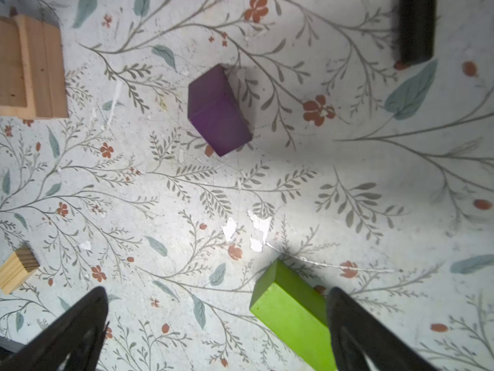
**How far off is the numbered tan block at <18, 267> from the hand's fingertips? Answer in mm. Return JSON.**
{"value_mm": 279}

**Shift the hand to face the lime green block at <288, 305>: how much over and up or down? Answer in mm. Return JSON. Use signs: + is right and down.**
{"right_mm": 47, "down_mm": 46}

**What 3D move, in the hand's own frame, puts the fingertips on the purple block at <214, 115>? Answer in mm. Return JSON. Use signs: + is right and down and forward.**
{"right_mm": 0, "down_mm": -55, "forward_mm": 81}

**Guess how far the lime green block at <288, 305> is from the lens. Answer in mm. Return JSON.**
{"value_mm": 140}

